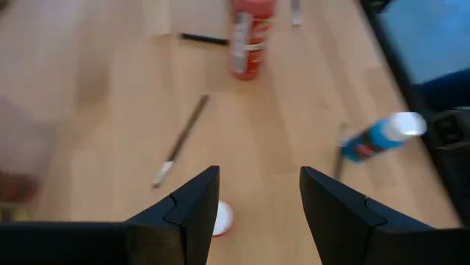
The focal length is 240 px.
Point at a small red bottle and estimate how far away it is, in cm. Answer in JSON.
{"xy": [245, 62], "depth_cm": 31.1}
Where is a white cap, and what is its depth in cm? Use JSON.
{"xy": [405, 125], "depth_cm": 22.9}
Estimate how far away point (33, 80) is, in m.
0.332
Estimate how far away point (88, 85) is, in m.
0.333
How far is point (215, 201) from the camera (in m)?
0.093
